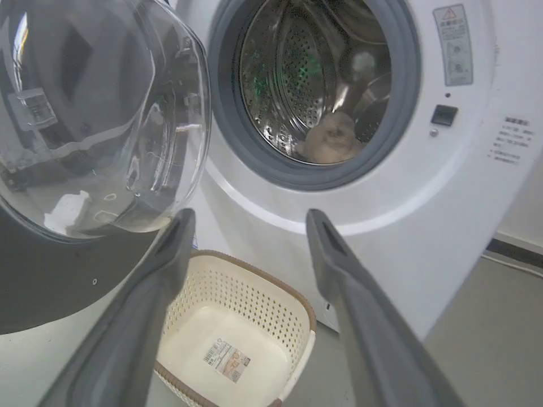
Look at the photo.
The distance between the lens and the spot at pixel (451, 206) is 36 centimetres.
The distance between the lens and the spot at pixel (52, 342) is 54 centimetres.
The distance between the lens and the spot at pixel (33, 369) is 49 centimetres.
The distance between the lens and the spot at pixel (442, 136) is 35 centimetres.
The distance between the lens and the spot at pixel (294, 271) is 58 centimetres.
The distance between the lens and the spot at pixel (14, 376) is 48 centimetres.
